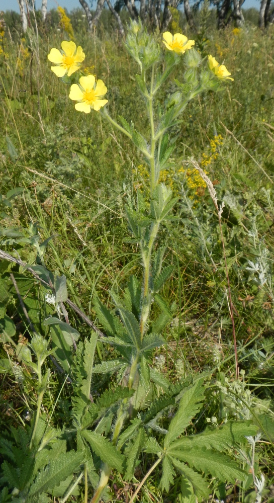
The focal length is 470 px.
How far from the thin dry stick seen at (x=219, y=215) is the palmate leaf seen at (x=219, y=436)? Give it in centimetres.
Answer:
Close to 23.3 centimetres.
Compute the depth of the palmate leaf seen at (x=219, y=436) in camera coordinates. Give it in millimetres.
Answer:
Maybe 421 millimetres.
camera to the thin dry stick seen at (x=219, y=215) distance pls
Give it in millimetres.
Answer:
The camera is 527 millimetres from the thin dry stick seen at (x=219, y=215).
